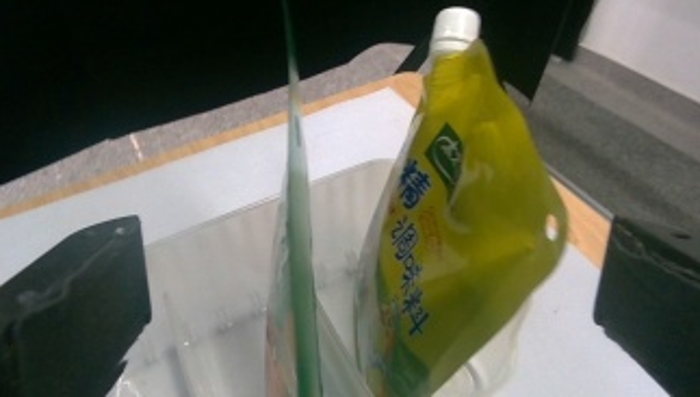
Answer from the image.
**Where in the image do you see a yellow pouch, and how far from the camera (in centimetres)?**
(x=458, y=239), 18.3 cm

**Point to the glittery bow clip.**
This image doesn't seem to have a glittery bow clip in it.

